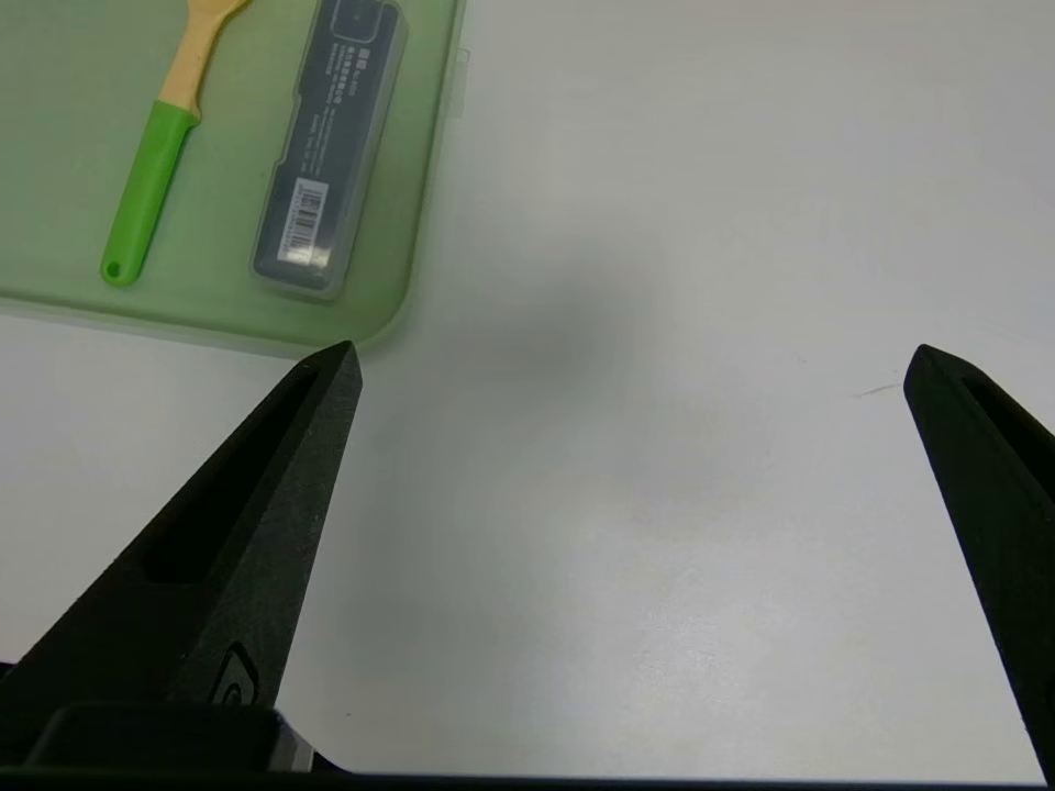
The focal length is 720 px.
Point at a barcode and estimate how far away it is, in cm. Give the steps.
Location: (311, 190)
Endpoints: (294, 263), (311, 181)
Apparent span = sqrt((311 - 294)**2 + (263 - 181)**2) = 84 px
True span ~ 3.4 cm
Depth = focal length * true span / apparent span = 720 * 3.4 / 84 = 29.1 cm
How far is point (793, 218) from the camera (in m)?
0.306
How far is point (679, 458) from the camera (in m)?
0.298
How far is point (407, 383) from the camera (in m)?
0.297
